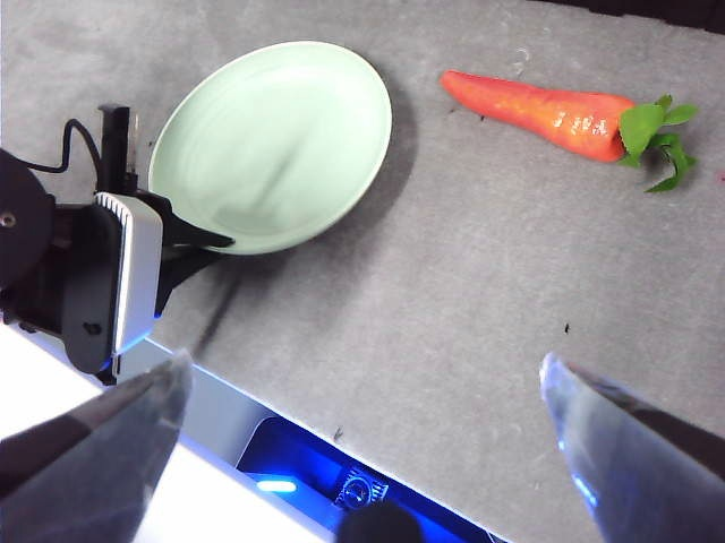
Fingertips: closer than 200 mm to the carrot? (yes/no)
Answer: No
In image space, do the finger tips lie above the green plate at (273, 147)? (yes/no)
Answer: No
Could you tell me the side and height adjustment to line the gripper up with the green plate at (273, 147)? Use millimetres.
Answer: 81 left; 13 up
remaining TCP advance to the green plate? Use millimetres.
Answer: 320
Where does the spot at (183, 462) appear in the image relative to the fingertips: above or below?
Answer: Below
